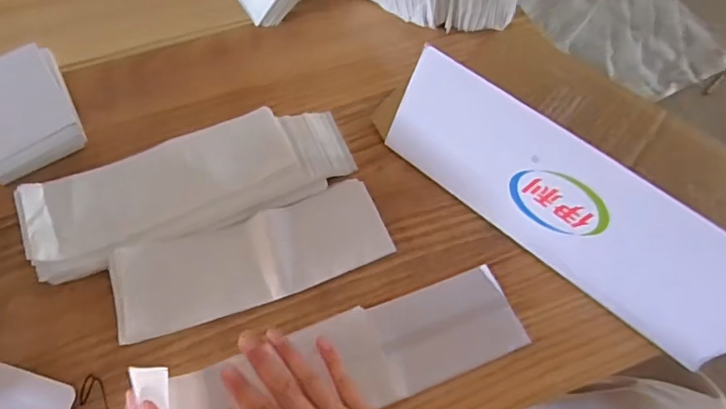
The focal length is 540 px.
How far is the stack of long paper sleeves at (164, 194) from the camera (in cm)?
52.8
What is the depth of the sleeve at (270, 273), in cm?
50.0
